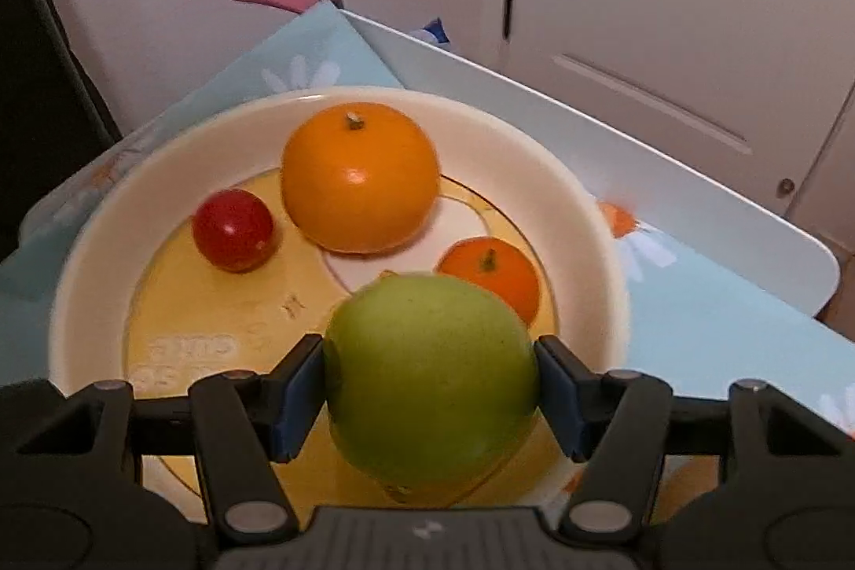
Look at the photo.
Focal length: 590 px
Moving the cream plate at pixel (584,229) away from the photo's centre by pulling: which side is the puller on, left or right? Right
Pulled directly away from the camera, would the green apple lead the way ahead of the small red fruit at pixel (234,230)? No
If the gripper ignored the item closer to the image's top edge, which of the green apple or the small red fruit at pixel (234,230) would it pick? The green apple
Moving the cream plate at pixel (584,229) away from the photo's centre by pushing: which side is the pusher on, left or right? Left
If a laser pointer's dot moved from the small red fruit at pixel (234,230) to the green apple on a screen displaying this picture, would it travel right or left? Right
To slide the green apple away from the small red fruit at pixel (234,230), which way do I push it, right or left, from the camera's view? Right
